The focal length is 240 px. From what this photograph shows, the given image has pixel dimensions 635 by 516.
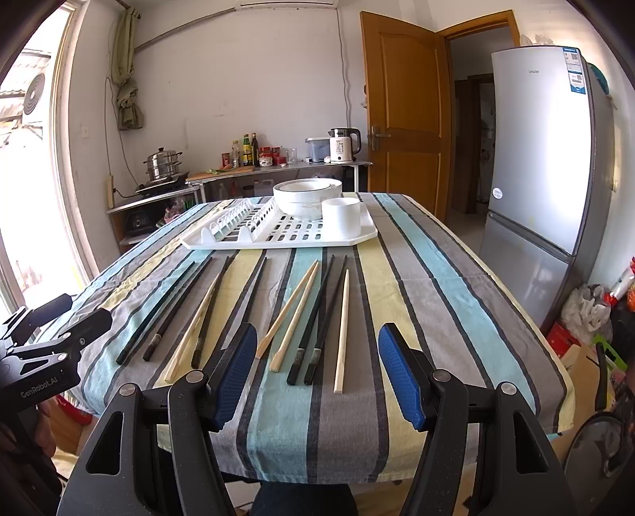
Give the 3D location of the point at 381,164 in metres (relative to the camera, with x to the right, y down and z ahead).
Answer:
(0.470, -0.729, 1.598)

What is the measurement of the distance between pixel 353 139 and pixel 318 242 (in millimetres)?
1326

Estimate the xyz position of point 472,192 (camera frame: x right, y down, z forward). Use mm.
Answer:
(2157, -1022, 2748)

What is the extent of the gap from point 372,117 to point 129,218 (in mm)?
1873

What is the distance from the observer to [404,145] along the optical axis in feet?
5.113

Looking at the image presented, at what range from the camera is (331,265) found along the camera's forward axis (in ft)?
1.197

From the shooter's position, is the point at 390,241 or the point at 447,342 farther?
the point at 390,241

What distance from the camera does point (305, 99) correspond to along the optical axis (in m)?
1.586

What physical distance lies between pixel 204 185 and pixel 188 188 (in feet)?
0.370

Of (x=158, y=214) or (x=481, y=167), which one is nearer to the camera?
(x=158, y=214)

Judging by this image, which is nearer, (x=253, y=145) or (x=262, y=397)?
(x=262, y=397)

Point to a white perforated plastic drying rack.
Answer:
(302, 236)

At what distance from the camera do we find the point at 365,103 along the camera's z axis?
144.2 centimetres

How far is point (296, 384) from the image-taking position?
0.188 meters

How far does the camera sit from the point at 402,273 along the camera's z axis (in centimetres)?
33.7

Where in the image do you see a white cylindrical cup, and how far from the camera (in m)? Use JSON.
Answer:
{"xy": [340, 218], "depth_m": 0.403}

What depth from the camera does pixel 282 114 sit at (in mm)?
1609

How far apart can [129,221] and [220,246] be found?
1.561 metres

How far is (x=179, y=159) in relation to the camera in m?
1.588
